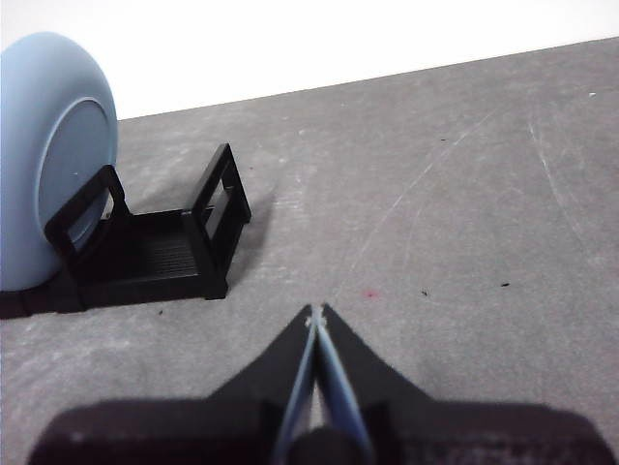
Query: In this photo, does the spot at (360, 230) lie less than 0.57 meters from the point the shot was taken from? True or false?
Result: True
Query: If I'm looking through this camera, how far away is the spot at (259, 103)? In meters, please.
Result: 0.733
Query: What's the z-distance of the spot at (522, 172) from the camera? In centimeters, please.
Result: 40.4
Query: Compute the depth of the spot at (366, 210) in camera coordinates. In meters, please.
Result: 0.400
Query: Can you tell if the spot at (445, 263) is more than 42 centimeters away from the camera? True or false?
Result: False
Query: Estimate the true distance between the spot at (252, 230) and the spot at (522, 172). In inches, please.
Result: 10.0
